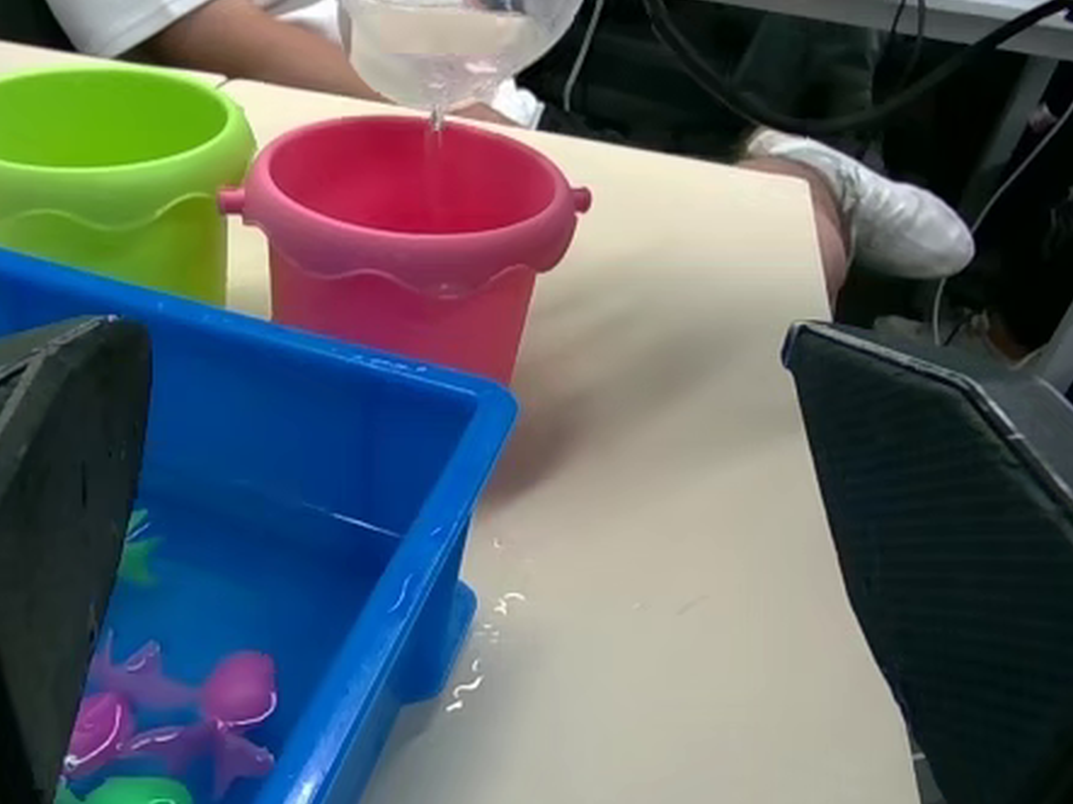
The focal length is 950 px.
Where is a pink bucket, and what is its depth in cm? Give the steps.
Pixel: (405, 255)
Edge pixels: (240, 189), (549, 270)
Size in the image = sqrt((549 - 240)^2 + (270 - 189)^2) = 319 px
Physical size ≈ 10.6 cm
Depth = focal length * physical size / size in the image = 950 * 10.6 / 319 = 31.6 cm
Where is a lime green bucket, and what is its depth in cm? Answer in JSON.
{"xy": [35, 177], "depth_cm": 30.6}
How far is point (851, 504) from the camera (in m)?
0.086
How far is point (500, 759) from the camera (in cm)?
25.2
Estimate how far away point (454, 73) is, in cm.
33.1
